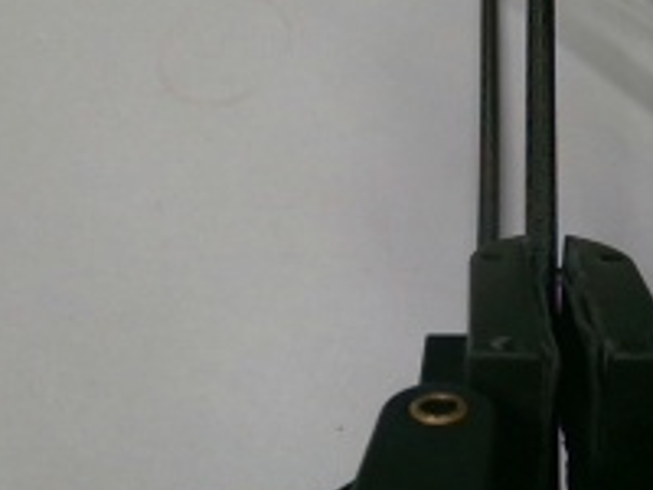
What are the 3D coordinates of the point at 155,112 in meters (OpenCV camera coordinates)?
(-0.046, -0.037, 0.212)

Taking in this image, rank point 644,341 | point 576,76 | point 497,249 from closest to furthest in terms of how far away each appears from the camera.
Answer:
point 644,341, point 497,249, point 576,76

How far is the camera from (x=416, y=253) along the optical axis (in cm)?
17.2

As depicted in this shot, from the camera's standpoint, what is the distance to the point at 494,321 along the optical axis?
0.08 meters

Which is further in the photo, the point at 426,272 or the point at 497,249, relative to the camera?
the point at 426,272

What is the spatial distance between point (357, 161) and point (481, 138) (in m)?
0.03

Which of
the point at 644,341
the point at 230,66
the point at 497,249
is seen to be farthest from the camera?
the point at 230,66

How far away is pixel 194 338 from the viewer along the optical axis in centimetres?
18.0

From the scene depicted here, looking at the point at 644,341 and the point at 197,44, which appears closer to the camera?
the point at 644,341

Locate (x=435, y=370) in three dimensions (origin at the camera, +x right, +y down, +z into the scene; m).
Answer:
(0.013, 0.015, 0.084)

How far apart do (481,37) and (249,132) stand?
0.224 ft

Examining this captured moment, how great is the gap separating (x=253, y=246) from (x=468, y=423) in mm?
125

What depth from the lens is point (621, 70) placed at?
0.17 meters

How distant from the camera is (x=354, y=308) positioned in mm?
171

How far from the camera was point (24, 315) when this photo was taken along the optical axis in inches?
7.76

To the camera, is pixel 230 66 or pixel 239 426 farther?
pixel 230 66

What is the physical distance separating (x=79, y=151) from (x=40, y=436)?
7.7 cm

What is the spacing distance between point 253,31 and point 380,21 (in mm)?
38

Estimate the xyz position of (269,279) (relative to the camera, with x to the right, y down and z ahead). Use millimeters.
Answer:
(-13, 8, 181)

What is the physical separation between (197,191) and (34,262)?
4.6 centimetres

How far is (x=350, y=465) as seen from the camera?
15.7 cm

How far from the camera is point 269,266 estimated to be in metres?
0.18

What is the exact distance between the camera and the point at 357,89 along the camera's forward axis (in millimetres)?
196
